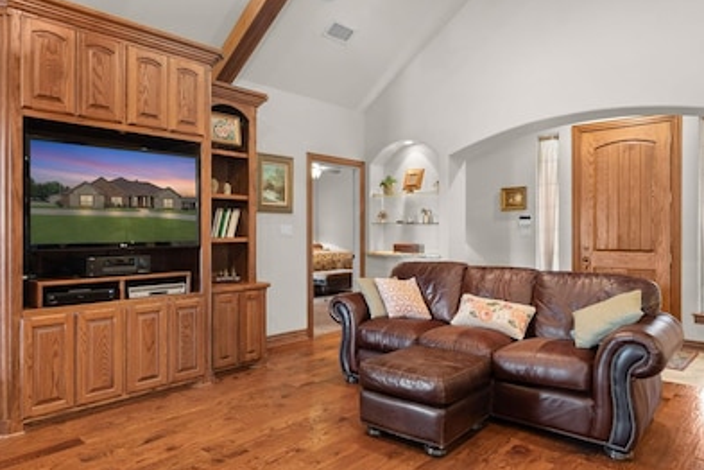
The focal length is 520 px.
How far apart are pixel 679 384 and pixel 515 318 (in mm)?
1645

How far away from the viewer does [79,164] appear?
355 cm

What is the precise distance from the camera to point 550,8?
16.4 ft

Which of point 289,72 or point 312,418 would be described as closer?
point 312,418

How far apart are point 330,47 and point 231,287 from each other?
8.61 ft

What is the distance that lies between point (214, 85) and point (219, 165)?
0.84m

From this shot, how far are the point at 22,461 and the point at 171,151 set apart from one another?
2320 millimetres

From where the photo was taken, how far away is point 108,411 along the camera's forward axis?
3.57 metres

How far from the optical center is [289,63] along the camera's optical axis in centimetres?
525

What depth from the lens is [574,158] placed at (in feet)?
19.9

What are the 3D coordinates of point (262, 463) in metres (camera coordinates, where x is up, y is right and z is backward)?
(-1.23, -0.49, -2.79)

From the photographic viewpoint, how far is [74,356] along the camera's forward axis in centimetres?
340

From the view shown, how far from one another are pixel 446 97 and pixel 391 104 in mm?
764

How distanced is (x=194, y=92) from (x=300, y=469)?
2.89m

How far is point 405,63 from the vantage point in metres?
6.09

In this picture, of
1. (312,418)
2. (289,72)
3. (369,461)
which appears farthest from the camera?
(289,72)

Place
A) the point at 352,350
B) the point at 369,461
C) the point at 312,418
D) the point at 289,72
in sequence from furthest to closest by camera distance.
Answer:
the point at 289,72, the point at 352,350, the point at 312,418, the point at 369,461

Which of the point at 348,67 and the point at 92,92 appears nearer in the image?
the point at 92,92

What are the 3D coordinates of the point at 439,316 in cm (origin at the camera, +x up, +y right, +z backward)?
(-68, 72, -434)

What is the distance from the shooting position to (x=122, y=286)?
3.74 m

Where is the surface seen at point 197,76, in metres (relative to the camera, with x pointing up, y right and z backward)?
(1.27, -1.23, -4.12)

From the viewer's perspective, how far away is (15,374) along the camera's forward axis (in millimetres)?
3158
